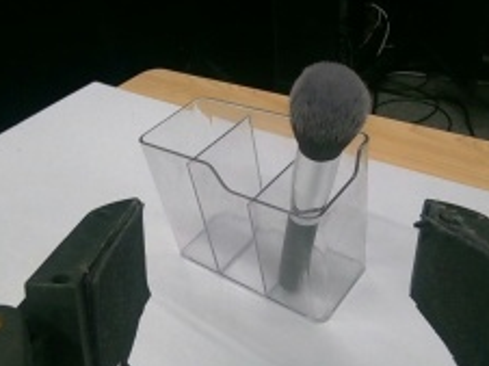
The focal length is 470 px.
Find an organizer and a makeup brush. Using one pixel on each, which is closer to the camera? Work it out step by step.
Organizer: at (219, 150), depth ≈ 29.0 cm
Makeup brush: at (329, 96), depth ≈ 17.4 cm
Depths: 17.4 < 29.0
Closer: makeup brush
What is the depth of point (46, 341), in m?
0.072
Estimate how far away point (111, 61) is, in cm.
135.5
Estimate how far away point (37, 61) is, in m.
1.167
